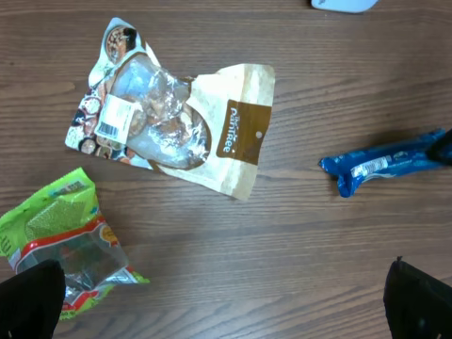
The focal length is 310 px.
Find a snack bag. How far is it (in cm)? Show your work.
Position in the image: (178, 126)
Opposite edges: (88, 81), (263, 137)
Apparent size = sqrt((263 - 88)**2 + (137 - 81)**2) = 184 px
Real size ~ 21.4 cm
Depth = focal length * real size / apparent size = 310 * 21.4 / 184 = 36.1 cm
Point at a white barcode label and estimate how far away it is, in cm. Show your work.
Position in the image: (113, 121)
Opposite edges: (109, 139), (123, 99)
Apparent size = sqrt((123 - 109)**2 + (139 - 99)**2) = 42 px
Real size ~ 4.8 cm
Depth = focal length * real size / apparent size = 310 * 4.8 / 42 = 35.4 cm
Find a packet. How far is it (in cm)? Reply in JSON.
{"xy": [398, 159], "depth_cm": 37.9}
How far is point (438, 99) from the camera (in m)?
0.441
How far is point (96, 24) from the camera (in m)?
0.375
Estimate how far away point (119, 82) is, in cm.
33.4
